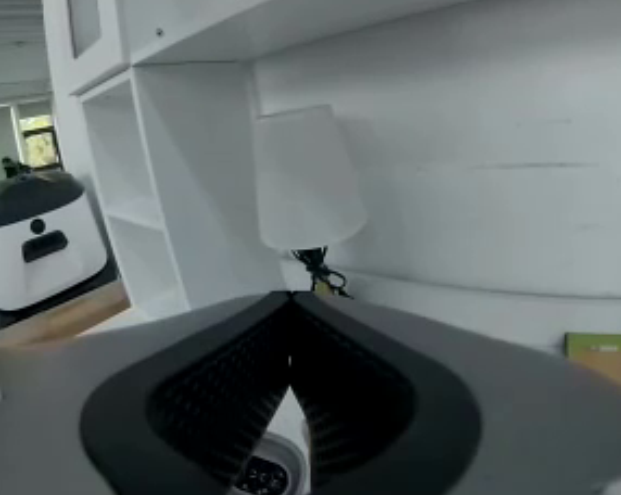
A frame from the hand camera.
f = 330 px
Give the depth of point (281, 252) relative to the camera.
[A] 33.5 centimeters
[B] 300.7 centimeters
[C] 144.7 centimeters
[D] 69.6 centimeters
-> D
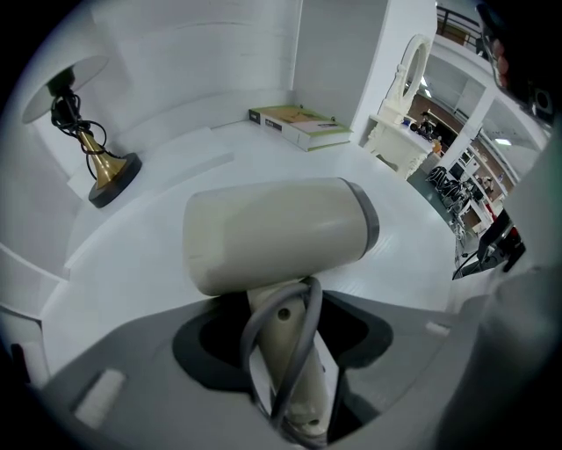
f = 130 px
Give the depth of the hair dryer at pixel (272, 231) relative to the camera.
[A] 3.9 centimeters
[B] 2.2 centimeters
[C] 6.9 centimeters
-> C
